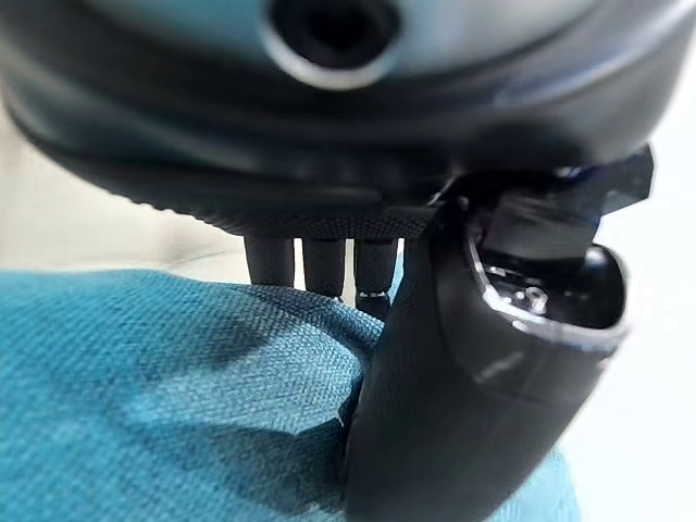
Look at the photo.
Estimate the true distance between the spot at pixel (491, 471) and the spot at pixel (54, 305).
=> 0.107 metres
Estimate the true distance between the spot at pixel (94, 488) and the spot at pixel (597, 269).
=> 0.108 metres
Estimate the true distance between the spot at pixel (168, 409) and the spot at pixel (458, 397).
=> 0.066 metres
Estimate depth: the spot at pixel (54, 305).
=> 0.077 metres
please estimate depth for the spot at pixel (597, 269)
=> 0.066 metres
depth from camera for the spot at pixel (491, 471)
=> 0.072 metres
Find the depth of the spot at pixel (168, 409).
=> 0.077 metres
the depth at the spot at pixel (94, 488)?
=> 0.063 metres
